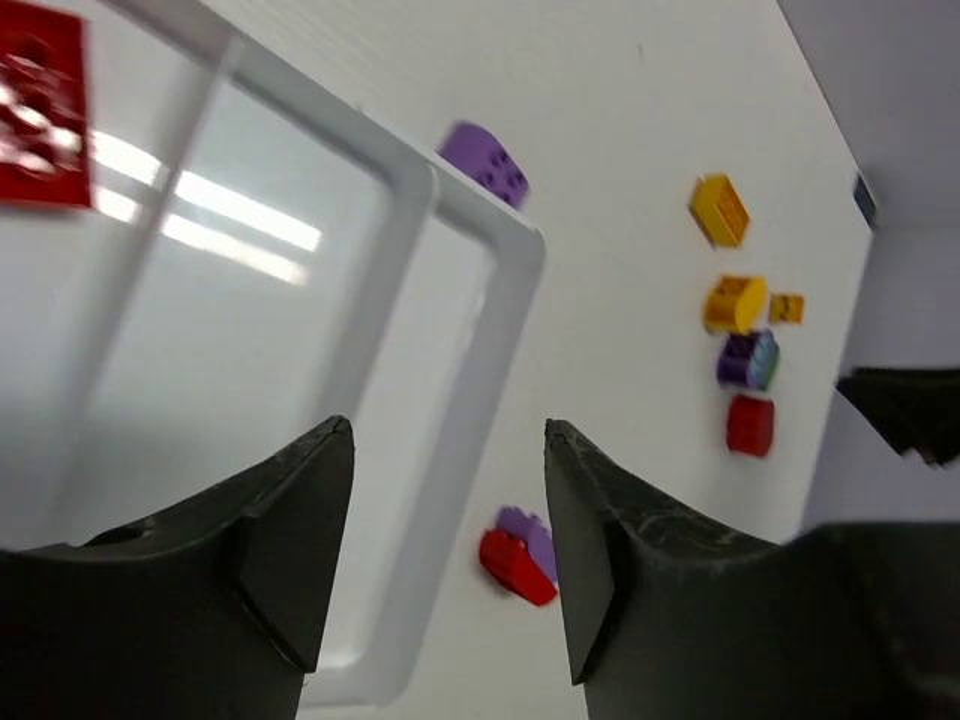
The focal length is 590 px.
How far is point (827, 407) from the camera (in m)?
0.804
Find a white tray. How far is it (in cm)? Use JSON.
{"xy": [285, 269], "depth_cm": 27.6}
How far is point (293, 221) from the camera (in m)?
0.274
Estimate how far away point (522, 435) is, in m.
0.404
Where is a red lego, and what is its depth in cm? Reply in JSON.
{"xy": [504, 555], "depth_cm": 37.6}
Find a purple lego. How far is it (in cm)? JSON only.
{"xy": [468, 149], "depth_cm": 32.2}
